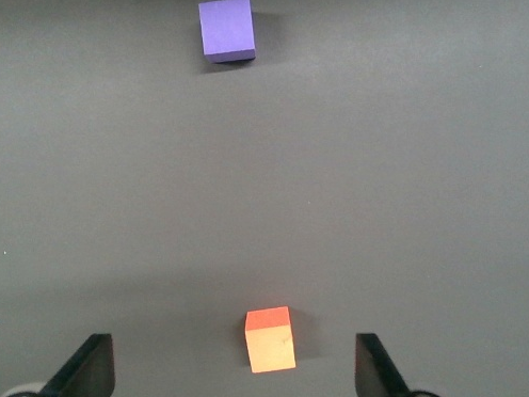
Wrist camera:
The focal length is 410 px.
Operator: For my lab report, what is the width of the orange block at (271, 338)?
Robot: About 6.5 centimeters
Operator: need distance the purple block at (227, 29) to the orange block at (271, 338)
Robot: About 40.2 centimeters
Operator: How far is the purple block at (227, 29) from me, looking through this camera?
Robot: About 50.0 centimeters
